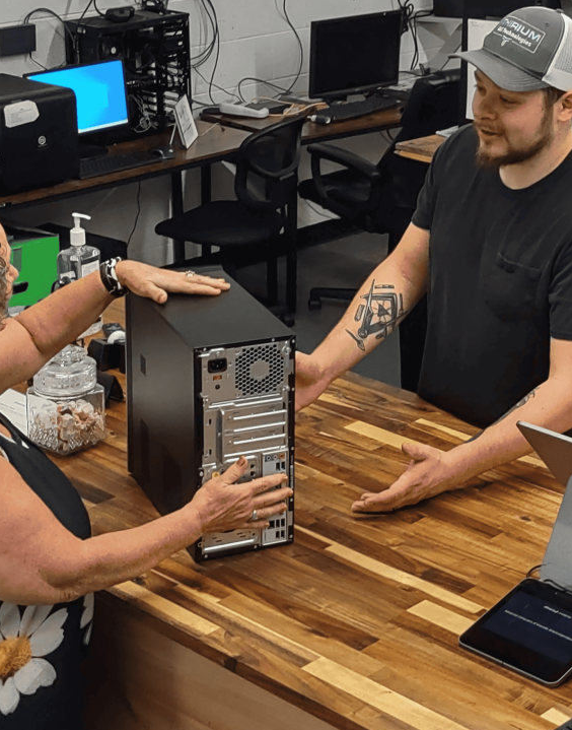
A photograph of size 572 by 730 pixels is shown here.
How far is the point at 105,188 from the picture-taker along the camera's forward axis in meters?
4.96

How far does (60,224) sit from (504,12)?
2.16 m

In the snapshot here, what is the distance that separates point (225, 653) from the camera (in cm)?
175

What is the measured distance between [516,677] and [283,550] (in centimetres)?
43

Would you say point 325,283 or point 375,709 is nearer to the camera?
point 375,709

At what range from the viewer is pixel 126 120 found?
17.8ft

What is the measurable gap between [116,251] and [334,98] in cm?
165

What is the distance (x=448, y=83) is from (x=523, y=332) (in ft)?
9.52

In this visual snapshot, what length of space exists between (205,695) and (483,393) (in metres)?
0.92

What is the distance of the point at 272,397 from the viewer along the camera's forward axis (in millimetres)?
1887

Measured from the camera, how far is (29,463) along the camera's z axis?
1.83m

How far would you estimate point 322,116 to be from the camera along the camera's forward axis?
586 cm

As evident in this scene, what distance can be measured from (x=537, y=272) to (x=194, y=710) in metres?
0.99

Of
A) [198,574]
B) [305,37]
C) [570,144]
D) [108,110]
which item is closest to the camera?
[198,574]

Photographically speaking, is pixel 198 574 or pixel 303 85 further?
pixel 303 85

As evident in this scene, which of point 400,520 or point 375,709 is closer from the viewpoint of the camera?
point 375,709

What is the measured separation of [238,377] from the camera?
1854mm

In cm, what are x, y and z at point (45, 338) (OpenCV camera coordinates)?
(-40, -4, 221)

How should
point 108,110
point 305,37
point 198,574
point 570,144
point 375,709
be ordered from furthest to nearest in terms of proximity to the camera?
1. point 305,37
2. point 108,110
3. point 570,144
4. point 198,574
5. point 375,709

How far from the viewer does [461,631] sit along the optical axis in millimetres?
1798

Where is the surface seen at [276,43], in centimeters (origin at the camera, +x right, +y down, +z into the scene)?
(-5, -154, 625)

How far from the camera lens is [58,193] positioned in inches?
188

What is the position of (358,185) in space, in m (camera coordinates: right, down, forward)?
(0.31, -0.77, 5.64)
